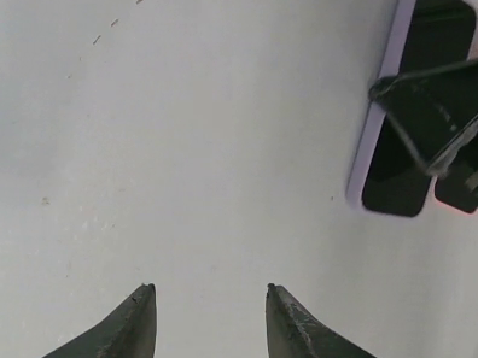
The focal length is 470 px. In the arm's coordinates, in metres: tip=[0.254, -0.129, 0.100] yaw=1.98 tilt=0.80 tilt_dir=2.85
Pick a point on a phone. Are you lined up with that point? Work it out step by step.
Phone: at (433, 23)
Where the gripper would land if lowered vertically: (105, 229)
Gap right in the image: about 0.225 m
Gap up in the image: about 0.103 m
Image right, in the arm's axes = (cos(yaw), sin(yaw)) = (cos(1.98), sin(1.98)) = (-0.398, 0.917)
Image up, in the arm's axes = (-sin(yaw), cos(yaw)) = (-0.917, -0.398)
Move = gap right * image right + gap up * image up = 0.225 * (-0.398, 0.917) + 0.103 * (-0.917, -0.398) = (-0.184, 0.165) m
Goal = tip + move = (0.254, -0.129) + (-0.184, 0.165) = (0.070, 0.036) m
Distance to move = sqrt((-0.184)^2 + 0.165^2) = 0.247 m
Lined up (within 0.02 m)? 0.247 >= 0.02, so no
